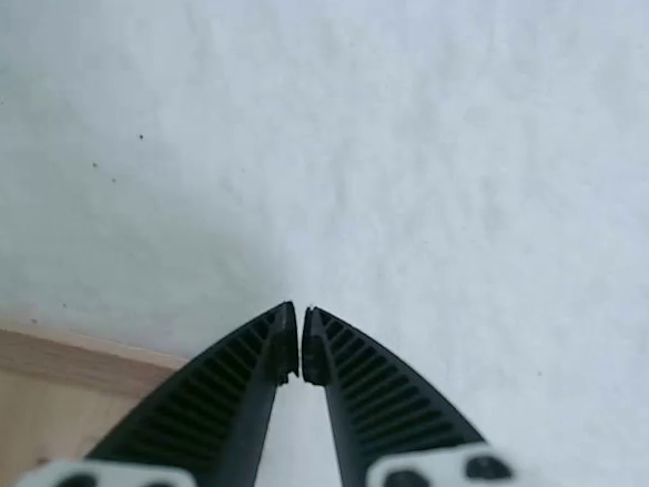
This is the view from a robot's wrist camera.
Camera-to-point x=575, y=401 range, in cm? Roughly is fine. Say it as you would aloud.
fifteen centimetres
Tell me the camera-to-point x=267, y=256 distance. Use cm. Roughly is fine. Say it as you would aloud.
fourteen centimetres
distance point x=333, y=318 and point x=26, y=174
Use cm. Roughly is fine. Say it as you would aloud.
nine centimetres
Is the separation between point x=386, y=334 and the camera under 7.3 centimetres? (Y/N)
N
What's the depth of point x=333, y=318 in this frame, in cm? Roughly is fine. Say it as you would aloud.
twelve centimetres
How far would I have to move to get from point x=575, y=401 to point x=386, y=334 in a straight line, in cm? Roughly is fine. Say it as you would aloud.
six centimetres
